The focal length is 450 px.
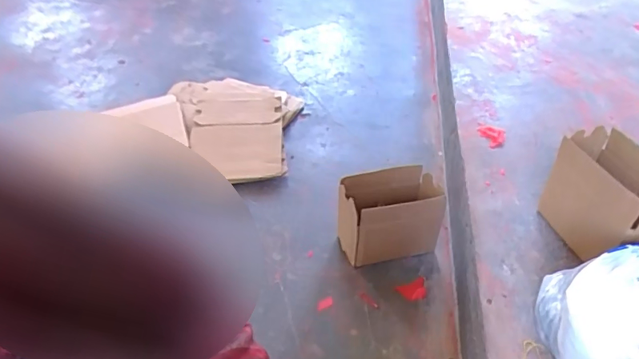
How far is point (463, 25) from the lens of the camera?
1467 mm

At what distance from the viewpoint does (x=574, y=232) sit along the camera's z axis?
2.453 feet

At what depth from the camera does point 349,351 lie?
873 mm

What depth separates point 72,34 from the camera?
2.03 metres

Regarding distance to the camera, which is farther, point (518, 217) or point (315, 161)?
point (315, 161)

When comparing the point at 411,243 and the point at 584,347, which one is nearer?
the point at 584,347

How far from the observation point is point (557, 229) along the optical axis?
0.79 metres

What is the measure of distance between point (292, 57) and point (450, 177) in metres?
0.98

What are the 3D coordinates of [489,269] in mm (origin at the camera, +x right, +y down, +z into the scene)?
(297, 156, 746)

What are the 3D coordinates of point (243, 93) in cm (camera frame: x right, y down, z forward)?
(-22.2, -26.3, 147.6)

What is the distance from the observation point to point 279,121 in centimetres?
134.7

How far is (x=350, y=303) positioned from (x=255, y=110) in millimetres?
688

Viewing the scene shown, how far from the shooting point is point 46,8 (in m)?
2.22

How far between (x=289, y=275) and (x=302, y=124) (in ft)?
1.92

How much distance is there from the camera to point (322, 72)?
1672 millimetres

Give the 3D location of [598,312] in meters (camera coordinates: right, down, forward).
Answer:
(0.378, 0.180, 0.554)

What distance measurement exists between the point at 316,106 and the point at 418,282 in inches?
29.06

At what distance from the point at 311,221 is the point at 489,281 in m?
0.51

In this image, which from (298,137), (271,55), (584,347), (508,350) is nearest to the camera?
(584,347)

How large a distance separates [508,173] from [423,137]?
440 millimetres

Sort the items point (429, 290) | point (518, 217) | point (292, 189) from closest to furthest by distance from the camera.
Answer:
point (518, 217)
point (429, 290)
point (292, 189)

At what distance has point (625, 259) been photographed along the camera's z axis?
0.60 metres
